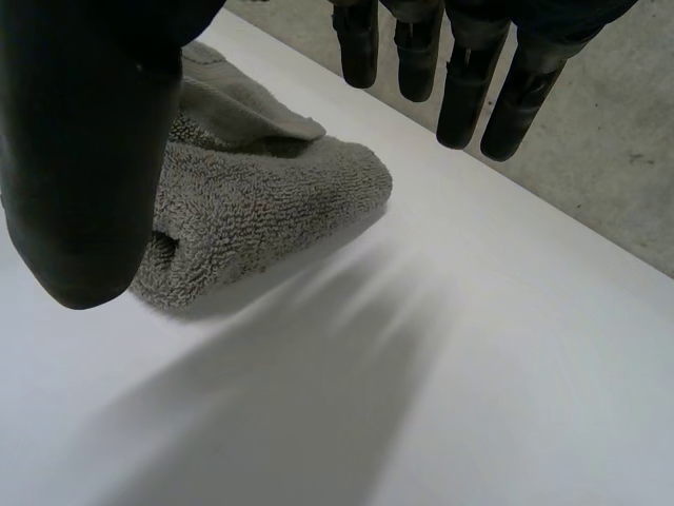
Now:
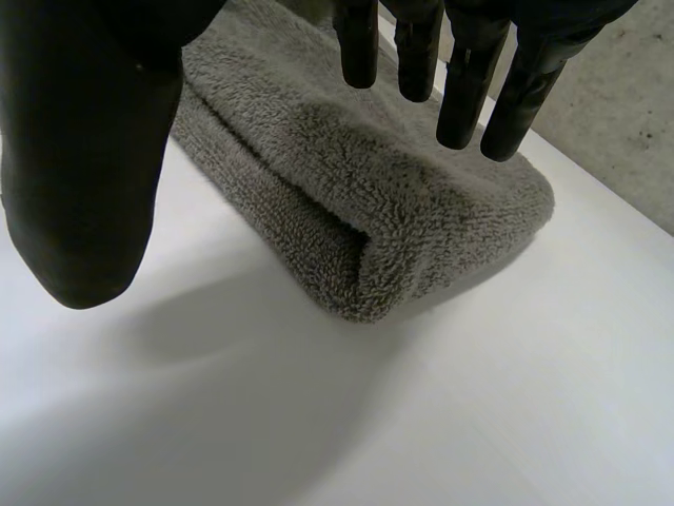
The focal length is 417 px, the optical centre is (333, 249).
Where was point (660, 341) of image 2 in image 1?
[490, 275]
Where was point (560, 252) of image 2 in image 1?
[403, 214]
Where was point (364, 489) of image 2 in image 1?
[162, 438]
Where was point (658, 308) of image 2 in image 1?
[495, 249]
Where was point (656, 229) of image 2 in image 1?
[509, 183]
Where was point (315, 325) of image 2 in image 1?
[124, 309]
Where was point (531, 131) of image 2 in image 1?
[395, 111]
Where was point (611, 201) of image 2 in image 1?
[468, 165]
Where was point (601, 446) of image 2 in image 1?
[413, 368]
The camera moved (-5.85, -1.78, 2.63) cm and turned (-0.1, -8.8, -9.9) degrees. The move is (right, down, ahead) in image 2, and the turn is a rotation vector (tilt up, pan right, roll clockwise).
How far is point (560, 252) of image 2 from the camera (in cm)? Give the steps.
In image 1: (403, 214)
Lens distortion: small
With the camera's turn undone = (403, 214) rotated by (0.1, 8.8, 9.9) degrees = (476, 231)
Disparity in x = 476 - 560 = -84 px
Pixels from centre = 476 - 333 = 143 px
Depth = (focal length * move right - pixels from centre * move ahead) / disparity = (417 * (-5.85) - 143 * 2.63) / (-84) = (-2439.45 - 376.09) / (-84) = -2815.54 / (-84) = 33.5 cm
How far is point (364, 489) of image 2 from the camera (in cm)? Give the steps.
In image 1: (162, 438)
Lens distortion: small
With the camera's turn undone = (162, 438) rotated by (0.1, 8.8, 9.9) degrees = (205, 402)
Disparity in x = 205 - 364 = -159 px
Pixels from centre = 205 - 333 = -128 px
Depth = (focal length * move right - pixels from centre * move ahead) / disparity = (417 * (-5.85) - (-128) * 2.63) / (-159) = (-2439.45 - (-336.64)) / (-159) = -2102.81 / (-159) = 13.2 cm
